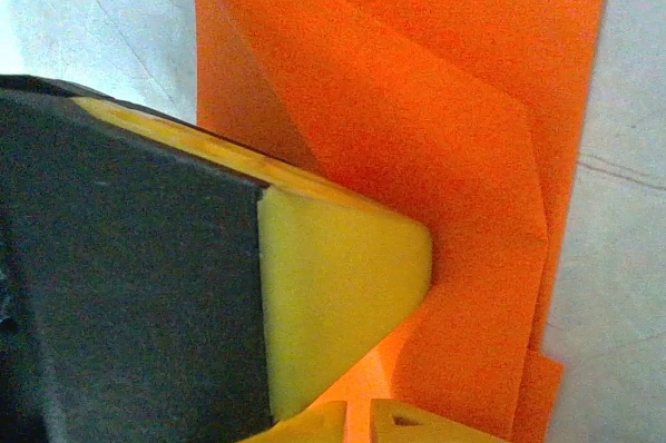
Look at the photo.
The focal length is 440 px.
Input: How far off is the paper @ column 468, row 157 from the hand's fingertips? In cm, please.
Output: around 5.8 centimeters
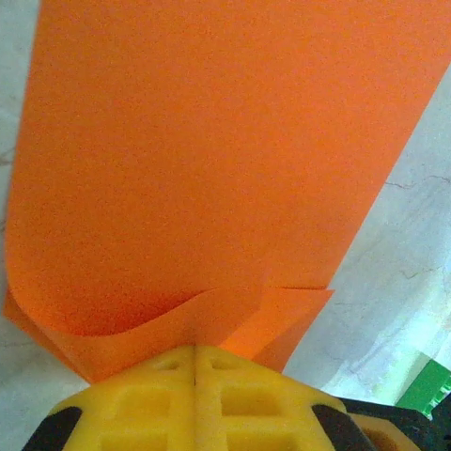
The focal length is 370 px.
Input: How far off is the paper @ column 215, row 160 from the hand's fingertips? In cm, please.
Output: around 5.3 centimeters
